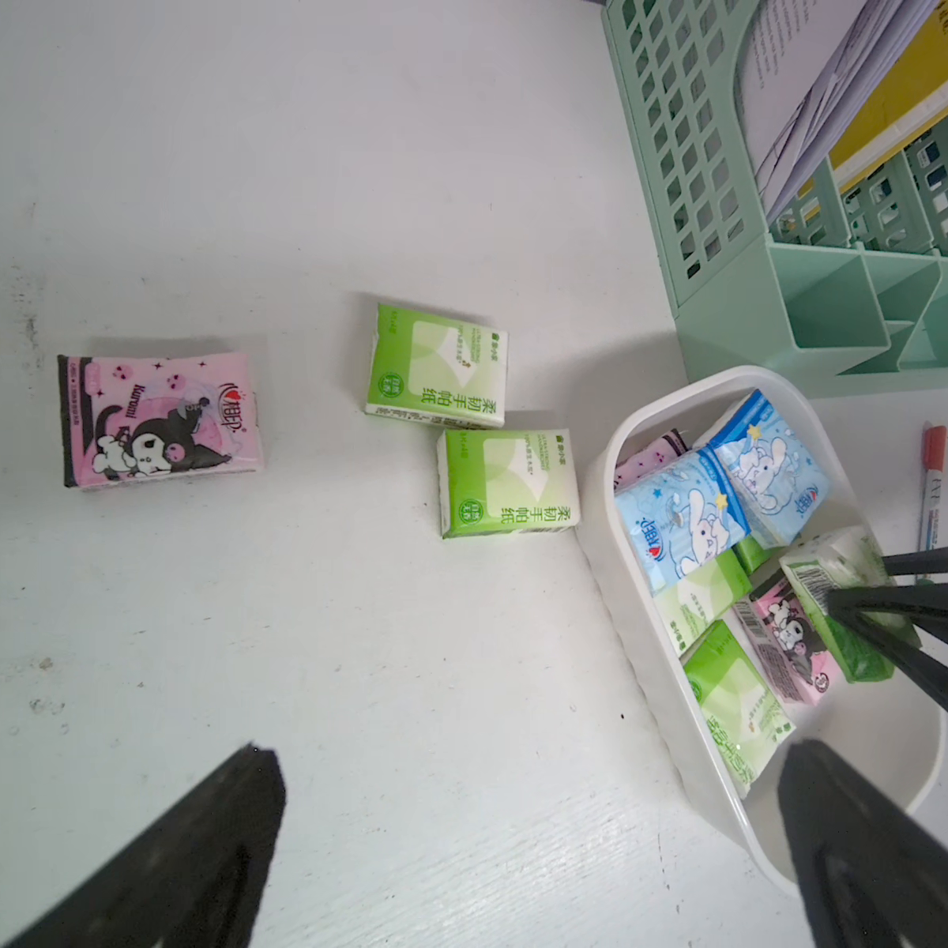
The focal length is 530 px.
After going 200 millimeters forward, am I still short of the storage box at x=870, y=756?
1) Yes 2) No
2
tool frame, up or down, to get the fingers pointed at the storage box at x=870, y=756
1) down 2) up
1
